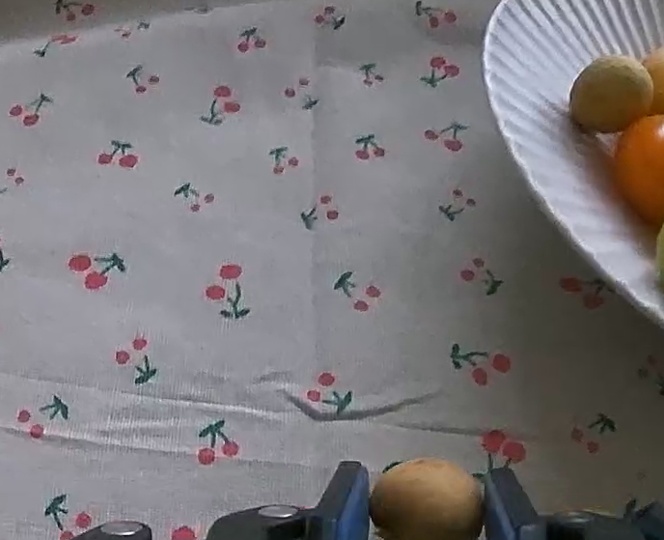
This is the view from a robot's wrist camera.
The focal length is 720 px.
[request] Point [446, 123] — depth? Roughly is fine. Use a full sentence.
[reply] Point [446, 123] sits 10 in from the camera.
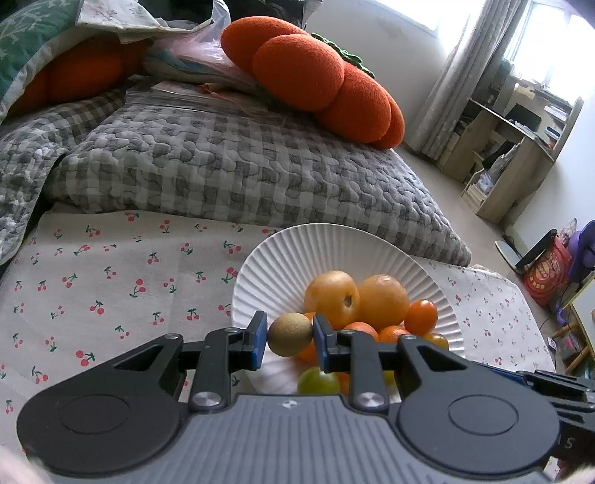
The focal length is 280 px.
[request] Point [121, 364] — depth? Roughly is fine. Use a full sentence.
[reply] Point [121, 364] sits 3 in from the camera.
